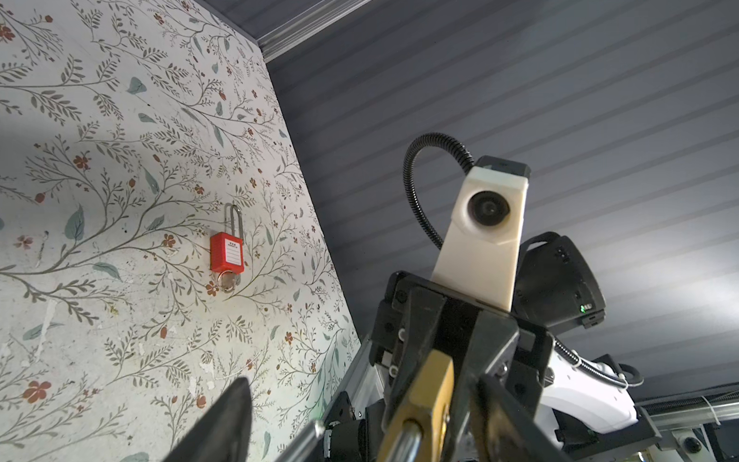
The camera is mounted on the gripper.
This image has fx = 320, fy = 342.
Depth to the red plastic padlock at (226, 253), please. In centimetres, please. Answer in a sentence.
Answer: The red plastic padlock at (226, 253) sits 40.7 cm from the camera.
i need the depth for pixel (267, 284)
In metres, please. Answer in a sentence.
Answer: The estimated depth of pixel (267, 284) from the camera is 0.502 m.
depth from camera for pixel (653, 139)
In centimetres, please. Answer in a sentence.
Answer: Pixel (653, 139) sits 62.8 cm from the camera.
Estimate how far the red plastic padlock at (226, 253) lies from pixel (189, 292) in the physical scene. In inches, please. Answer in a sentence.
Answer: The distance from pixel (189, 292) to the red plastic padlock at (226, 253) is 2.4 in.
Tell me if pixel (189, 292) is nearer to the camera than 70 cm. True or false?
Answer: true
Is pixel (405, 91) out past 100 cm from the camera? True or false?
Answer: false
